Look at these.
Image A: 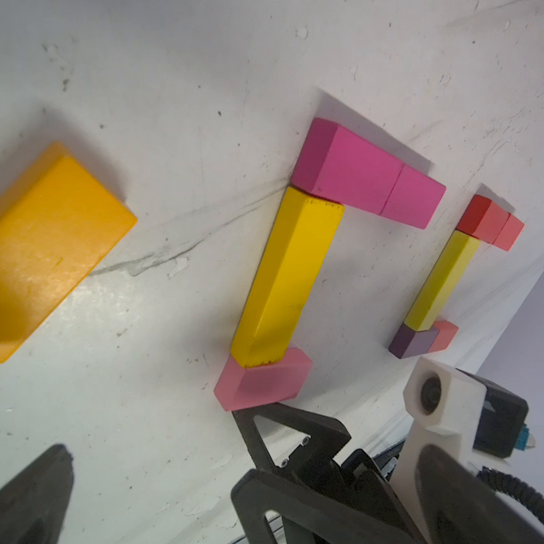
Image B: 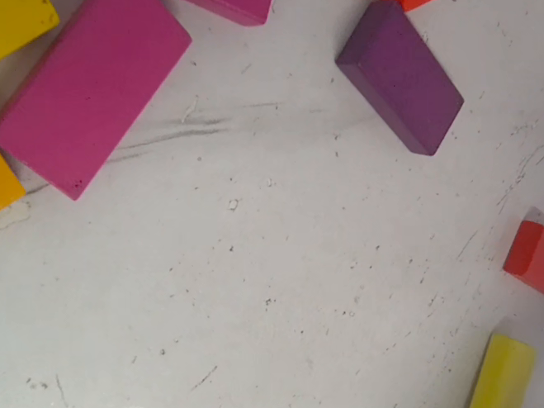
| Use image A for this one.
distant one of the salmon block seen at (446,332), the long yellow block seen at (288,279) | the salmon block |
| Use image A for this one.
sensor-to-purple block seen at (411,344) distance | 0.32 m |
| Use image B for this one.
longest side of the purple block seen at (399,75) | 0.06 m |
